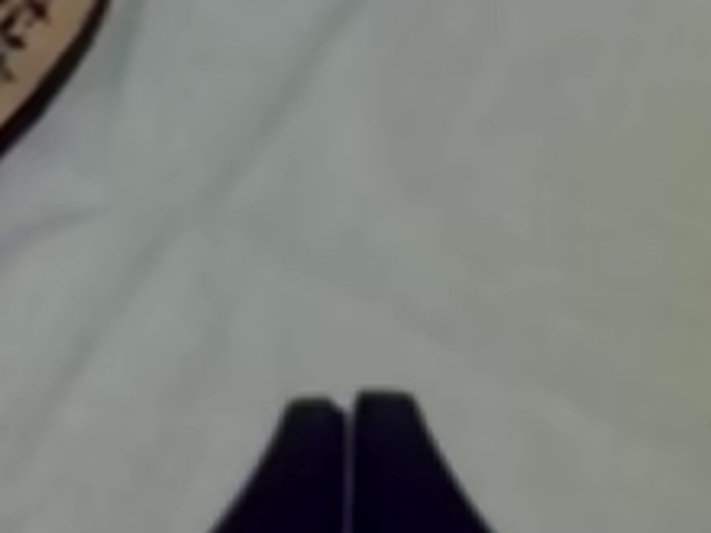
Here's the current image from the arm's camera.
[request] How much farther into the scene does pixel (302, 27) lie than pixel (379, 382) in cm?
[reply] 6.1 cm
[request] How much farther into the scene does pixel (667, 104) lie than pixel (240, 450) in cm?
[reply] 8.1 cm
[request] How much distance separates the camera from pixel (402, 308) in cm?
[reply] 31.8 cm
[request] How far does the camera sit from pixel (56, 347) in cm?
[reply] 29.7 cm
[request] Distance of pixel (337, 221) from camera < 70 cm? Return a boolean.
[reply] True
